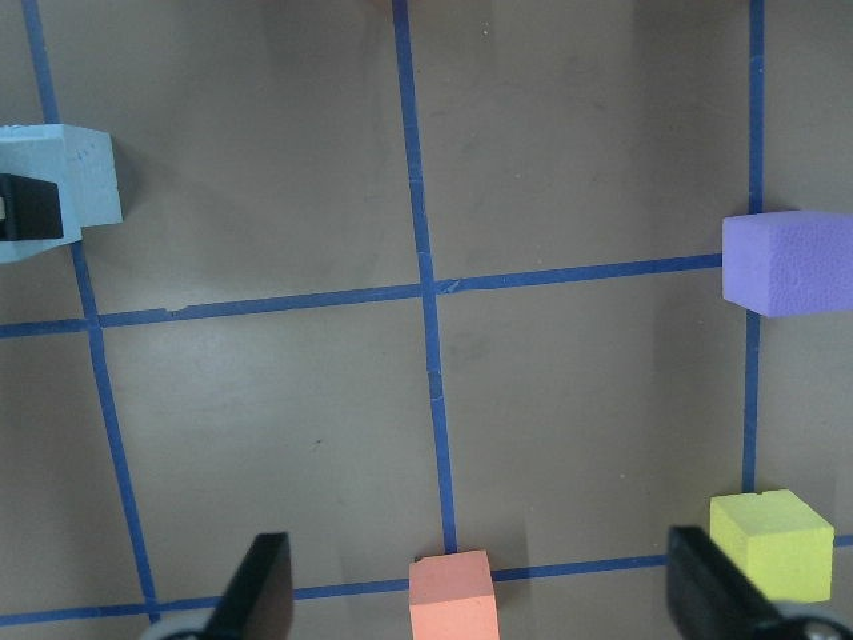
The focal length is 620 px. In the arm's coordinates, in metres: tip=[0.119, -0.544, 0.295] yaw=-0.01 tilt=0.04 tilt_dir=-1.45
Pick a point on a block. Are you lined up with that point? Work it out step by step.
Block: pixel (787, 259)
Going straight down, the gripper lands at: (444, 337)
Error right in the picture ≈ 0.210 m
Error up in the picture ≈ 0.056 m
Picture right, in the arm's axes = (cos(yaw), sin(yaw)) = (cos(-0.01), sin(-0.01)) = (1.000, -0.010)
Picture up, in the arm's axes = (-sin(yaw), cos(yaw)) = (0.010, 1.000)
Move = error right × picture right + error up × picture up = 0.210 × (1.000, -0.010) + 0.056 × (0.010, 1.000) = (0.211, 0.054) m
New position = tip + move = (0.119, -0.544) + (0.211, 0.054) = (0.330, -0.490) m
Length of the move = √(0.211² + 0.054²) = 0.218 m
Lined up (within 0.02 m)? 0.218 ≥ 0.02, so no
